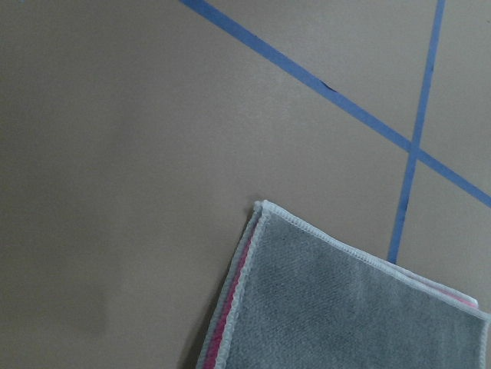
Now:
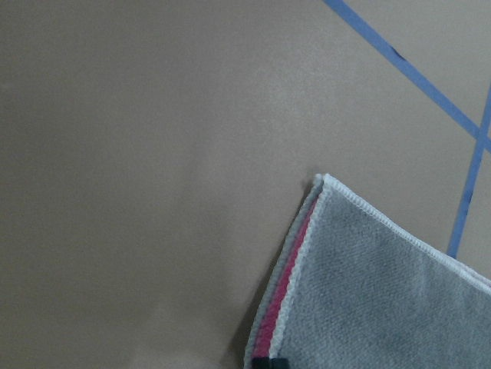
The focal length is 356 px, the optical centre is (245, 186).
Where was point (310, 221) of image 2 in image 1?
[251, 243]
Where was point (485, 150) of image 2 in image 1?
[418, 160]
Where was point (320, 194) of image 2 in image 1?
[259, 219]
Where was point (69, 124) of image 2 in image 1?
[35, 184]
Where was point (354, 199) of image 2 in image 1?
[292, 220]
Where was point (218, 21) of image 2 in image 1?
[159, 81]
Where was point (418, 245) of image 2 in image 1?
[354, 254]
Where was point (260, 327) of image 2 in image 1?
[211, 339]
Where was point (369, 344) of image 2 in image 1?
[315, 344]
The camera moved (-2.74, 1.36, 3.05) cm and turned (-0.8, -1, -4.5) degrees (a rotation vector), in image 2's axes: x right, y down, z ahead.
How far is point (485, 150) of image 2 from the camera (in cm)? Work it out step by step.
Match in image 1: (418, 160)
Lens distortion: small
With the camera's turn undone = (418, 160) rotated by (0.8, 1, 4.5) degrees = (428, 169)
Disparity in x = 428 - 485 = -57 px
Pixels from centre = 428 - 245 = 183 px
Depth = (focal length × move right - pixels from centre × move ahead) / disparity = (356 × (-2.74) - 183 × 3.05) / (-57) = (-975.44 - 558.15) / (-57) = -1533.59 / (-57) = 26.9 cm
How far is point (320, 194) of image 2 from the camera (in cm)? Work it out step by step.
Match in image 1: (259, 219)
Lens distortion: small
With the camera's turn undone = (259, 219) rotated by (0.8, 1, 4.5) degrees = (263, 215)
Disparity in x = 263 - 320 = -57 px
Pixels from centre = 263 - 245 = 18 px
Depth = (focal length × move right - pixels from centre × move ahead) / disparity = (356 × (-2.74) - 18 × 3.05) / (-57) = (-975.44 - 54.9) / (-57) = -1030.34 / (-57) = 18.1 cm
